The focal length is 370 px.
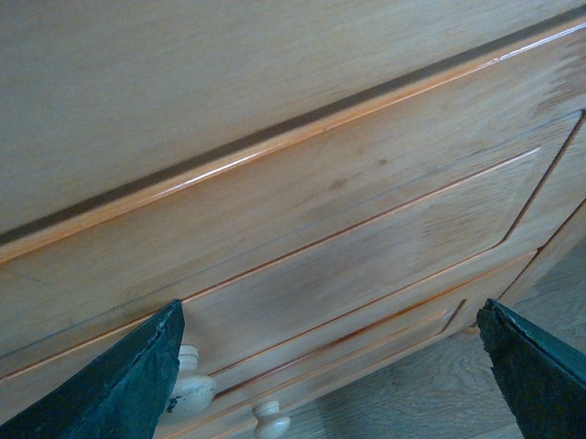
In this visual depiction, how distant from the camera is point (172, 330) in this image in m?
0.086

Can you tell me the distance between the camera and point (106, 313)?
0.301 ft

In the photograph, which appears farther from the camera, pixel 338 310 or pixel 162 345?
pixel 338 310

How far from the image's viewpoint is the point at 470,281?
0.614ft

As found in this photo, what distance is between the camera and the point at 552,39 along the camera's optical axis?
0.073 m

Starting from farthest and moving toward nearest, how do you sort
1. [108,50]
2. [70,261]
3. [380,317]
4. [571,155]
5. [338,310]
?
[380,317] → [338,310] → [571,155] → [70,261] → [108,50]

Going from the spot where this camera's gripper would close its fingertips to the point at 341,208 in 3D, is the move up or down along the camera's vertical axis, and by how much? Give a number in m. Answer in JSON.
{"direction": "up", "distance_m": 0.026}

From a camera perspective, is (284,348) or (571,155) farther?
(284,348)

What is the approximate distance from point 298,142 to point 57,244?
50mm

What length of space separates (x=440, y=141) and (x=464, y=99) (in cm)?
1.1

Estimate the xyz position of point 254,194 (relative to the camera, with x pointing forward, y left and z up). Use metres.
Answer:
(0.076, 0.008, 0.006)

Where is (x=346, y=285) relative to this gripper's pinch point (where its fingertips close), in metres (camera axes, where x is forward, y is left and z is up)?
(0.030, -0.011, 0.000)

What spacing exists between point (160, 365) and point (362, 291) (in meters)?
0.082

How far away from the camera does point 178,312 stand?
0.291 feet

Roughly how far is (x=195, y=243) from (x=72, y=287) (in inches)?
1.11

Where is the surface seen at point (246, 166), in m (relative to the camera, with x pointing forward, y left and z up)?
(0.070, 0.009, 0.011)

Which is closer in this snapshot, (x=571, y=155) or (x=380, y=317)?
(x=571, y=155)

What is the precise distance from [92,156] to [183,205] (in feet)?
0.059

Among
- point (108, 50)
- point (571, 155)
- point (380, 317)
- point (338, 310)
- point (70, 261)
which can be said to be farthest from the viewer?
point (380, 317)

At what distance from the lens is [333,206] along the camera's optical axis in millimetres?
89

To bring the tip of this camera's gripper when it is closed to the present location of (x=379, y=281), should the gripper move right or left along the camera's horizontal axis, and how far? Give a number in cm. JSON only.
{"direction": "right", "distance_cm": 2.5}

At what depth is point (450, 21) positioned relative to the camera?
2.50 inches

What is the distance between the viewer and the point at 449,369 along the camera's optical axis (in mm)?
399

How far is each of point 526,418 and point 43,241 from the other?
10.9 cm

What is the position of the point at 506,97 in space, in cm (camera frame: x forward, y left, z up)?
(8.1, -4.7, 2.8)

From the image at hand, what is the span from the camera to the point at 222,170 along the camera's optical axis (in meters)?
0.069

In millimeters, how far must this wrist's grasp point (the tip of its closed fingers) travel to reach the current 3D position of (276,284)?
17
